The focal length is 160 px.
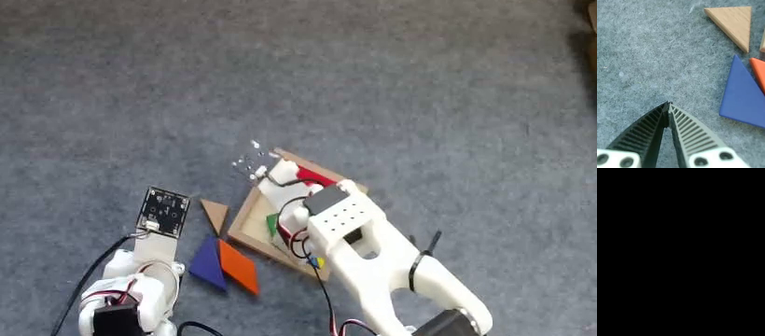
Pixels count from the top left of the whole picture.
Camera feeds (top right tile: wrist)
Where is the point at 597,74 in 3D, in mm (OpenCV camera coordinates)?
(-81, -9, 152)

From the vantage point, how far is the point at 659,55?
0.461 ft

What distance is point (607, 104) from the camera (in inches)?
5.84

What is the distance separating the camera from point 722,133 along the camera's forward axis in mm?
128

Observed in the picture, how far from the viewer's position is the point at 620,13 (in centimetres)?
15.0

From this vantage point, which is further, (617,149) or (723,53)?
(723,53)

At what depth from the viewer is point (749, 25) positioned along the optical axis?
0.392 feet

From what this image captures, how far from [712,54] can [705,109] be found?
4.6cm

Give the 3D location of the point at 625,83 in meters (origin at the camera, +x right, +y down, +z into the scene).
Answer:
(-0.052, 0.000, 0.146)

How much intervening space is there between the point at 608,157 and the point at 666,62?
0.088 m

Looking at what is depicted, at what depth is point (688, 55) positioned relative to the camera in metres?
0.136

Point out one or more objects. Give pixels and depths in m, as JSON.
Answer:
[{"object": "blue triangle", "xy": [746, 95], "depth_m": 0.116}]

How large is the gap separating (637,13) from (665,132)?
11.1 centimetres

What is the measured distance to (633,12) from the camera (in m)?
0.147

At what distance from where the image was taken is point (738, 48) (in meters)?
0.129

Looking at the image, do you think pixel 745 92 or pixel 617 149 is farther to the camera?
pixel 745 92

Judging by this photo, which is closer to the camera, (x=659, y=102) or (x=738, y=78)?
(x=738, y=78)

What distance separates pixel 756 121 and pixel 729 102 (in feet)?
0.072
